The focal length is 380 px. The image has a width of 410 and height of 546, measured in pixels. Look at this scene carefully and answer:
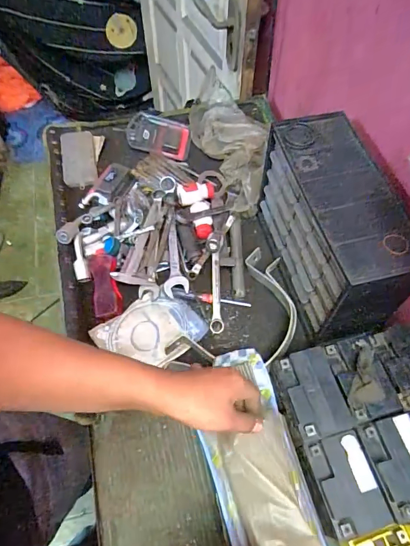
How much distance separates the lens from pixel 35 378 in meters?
0.352

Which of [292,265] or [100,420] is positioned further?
[292,265]

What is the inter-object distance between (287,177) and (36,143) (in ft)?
5.221

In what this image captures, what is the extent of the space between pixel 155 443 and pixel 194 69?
118.1cm

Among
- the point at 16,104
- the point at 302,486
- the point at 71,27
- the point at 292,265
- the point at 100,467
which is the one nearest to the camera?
the point at 302,486

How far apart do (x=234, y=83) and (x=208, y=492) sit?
0.903 meters

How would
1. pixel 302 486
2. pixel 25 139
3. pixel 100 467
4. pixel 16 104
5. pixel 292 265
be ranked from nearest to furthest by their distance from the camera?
1. pixel 302 486
2. pixel 100 467
3. pixel 292 265
4. pixel 25 139
5. pixel 16 104

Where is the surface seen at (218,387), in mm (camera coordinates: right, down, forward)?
(14, 121, 395)

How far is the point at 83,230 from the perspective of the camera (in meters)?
0.716

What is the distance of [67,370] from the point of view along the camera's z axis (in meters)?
0.357

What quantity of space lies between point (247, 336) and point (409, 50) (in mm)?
599

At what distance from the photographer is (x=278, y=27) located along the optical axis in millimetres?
816

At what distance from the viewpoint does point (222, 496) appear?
1.508ft

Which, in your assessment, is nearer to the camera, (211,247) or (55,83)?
(211,247)

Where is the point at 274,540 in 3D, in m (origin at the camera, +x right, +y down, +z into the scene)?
(0.073, 0.283, 0.392)

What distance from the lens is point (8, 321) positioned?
0.359 m

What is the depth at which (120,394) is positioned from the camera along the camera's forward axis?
366mm

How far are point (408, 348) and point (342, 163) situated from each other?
27.5 centimetres

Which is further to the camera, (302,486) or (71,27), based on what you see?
(71,27)

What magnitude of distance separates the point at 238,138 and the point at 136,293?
393 millimetres

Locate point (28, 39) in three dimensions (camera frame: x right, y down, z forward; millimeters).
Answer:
(-743, -984, 1670)

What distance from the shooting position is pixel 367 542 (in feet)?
1.395

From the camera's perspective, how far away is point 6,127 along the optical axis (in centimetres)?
189.3
